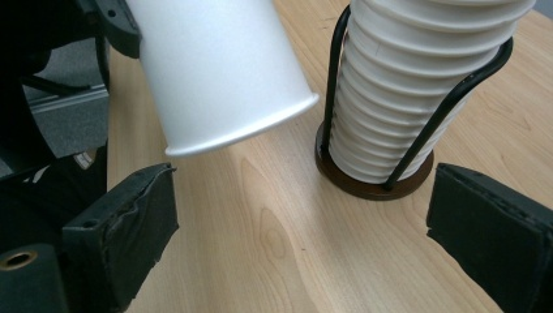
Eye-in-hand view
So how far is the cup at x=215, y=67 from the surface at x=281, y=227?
15.6 cm

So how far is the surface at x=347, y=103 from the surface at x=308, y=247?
11.3 cm

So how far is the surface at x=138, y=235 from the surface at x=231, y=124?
5.8 cm

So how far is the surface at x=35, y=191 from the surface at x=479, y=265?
37.2 cm

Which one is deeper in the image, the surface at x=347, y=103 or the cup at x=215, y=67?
the surface at x=347, y=103

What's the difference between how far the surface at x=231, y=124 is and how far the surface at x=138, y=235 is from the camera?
4.6 cm

